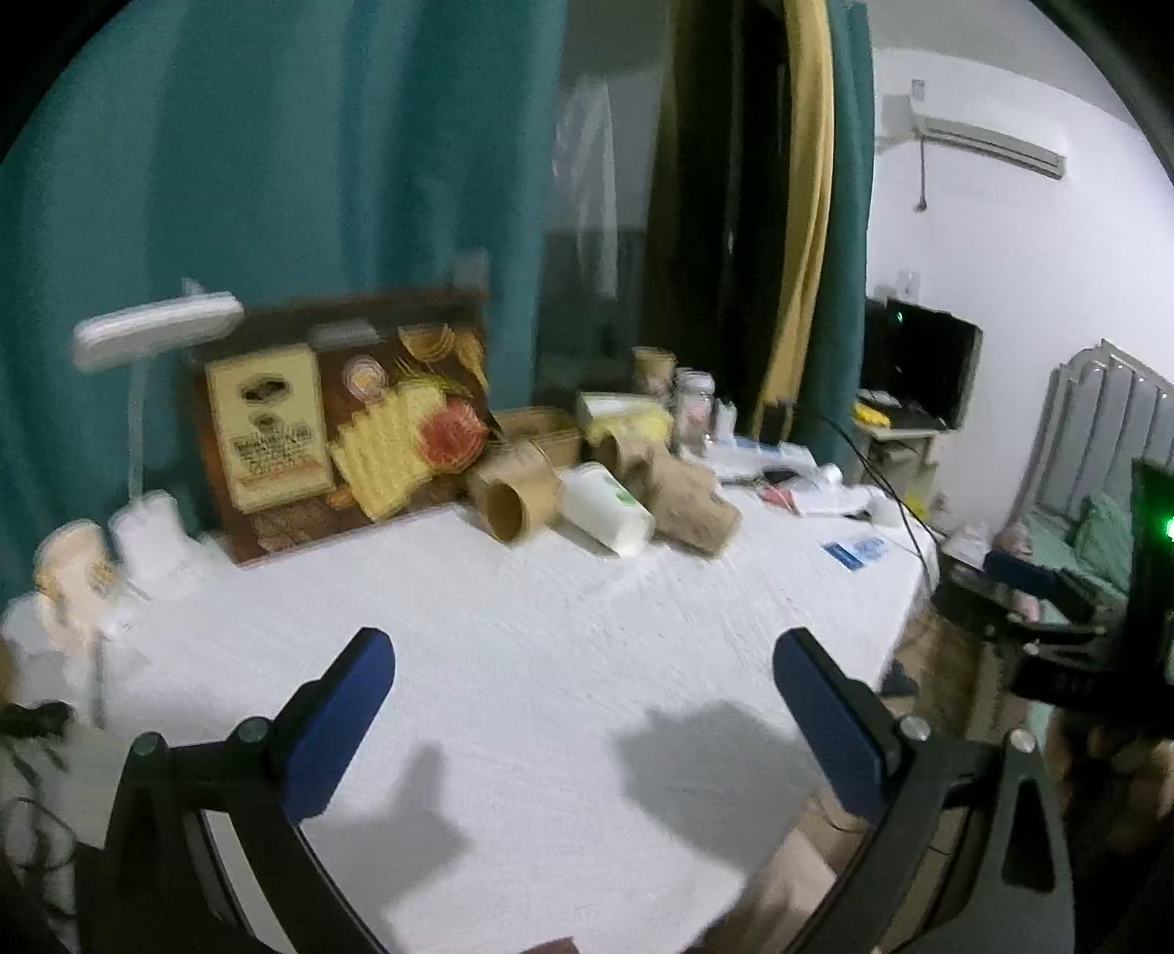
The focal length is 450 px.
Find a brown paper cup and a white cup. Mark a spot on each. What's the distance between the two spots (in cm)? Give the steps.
Brown paper cup: pixel (515, 505), depth ≈ 48.7 cm
White cup: pixel (596, 501), depth ≈ 45.8 cm
Offset across the image ≈ 8.7 cm
Depth offset = 48.7 - 45.8 = 2.9 cm
Distance = √(offset across the image² + depth offset²) = √(8.7² + 2.9²) = 9.2 cm
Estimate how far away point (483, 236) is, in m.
0.496
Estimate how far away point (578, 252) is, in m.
1.358
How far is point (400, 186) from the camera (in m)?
0.435
